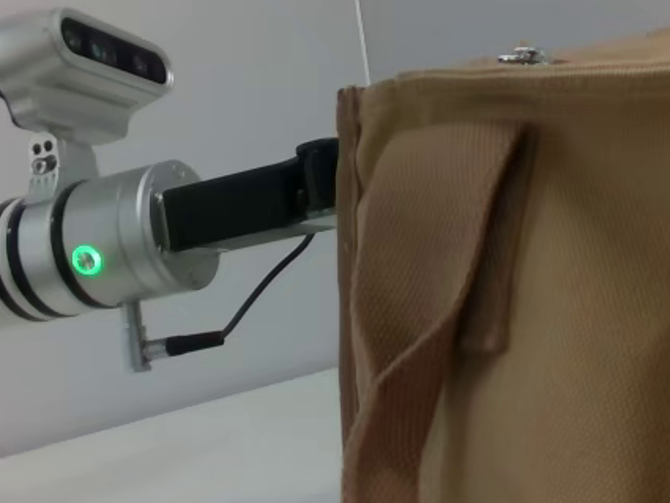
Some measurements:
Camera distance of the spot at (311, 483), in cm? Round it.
62 cm

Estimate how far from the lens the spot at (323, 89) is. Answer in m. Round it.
0.95 m

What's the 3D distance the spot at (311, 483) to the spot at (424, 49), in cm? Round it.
43 cm

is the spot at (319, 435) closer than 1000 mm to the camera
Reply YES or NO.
YES

